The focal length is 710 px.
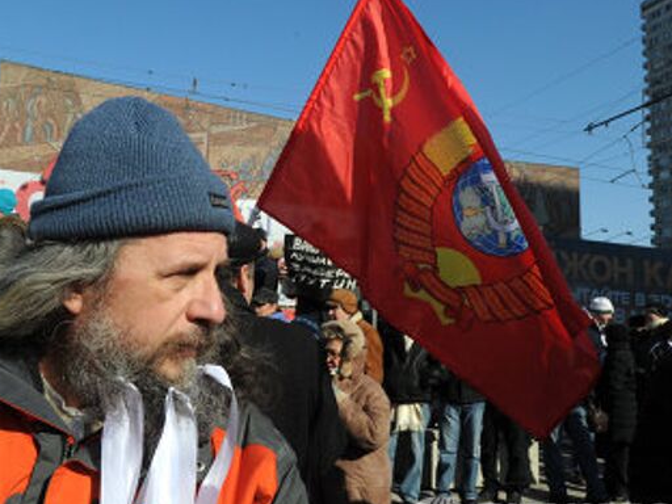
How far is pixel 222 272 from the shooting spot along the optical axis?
2.60m

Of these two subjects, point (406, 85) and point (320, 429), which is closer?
point (320, 429)

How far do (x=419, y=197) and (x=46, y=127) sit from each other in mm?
20383

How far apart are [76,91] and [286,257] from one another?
18.0 m

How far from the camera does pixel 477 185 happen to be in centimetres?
326

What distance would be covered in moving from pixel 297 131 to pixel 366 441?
1.68 meters

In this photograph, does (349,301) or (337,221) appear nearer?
(337,221)

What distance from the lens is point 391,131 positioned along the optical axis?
341 cm

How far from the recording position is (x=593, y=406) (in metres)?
7.97

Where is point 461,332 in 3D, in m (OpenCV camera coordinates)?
(0.53, 0.34, 3.08)

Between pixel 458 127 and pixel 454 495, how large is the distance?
5049 millimetres

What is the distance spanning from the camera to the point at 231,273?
3043mm

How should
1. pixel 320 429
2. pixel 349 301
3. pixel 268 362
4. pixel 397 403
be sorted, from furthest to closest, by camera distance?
pixel 397 403 → pixel 349 301 → pixel 320 429 → pixel 268 362

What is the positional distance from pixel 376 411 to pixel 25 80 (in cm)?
2081

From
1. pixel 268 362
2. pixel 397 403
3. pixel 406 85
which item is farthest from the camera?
pixel 397 403

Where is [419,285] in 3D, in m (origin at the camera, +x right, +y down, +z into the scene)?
(0.37, 0.15, 3.19)

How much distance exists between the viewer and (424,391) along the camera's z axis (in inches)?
266

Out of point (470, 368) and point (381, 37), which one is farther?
point (381, 37)

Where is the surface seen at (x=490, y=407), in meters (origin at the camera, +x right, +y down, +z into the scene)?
(1.57, 1.59, 7.46)

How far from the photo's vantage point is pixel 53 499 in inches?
46.3

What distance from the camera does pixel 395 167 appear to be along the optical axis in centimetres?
337

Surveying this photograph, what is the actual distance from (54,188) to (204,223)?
1.15 feet

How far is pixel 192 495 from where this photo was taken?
4.10ft
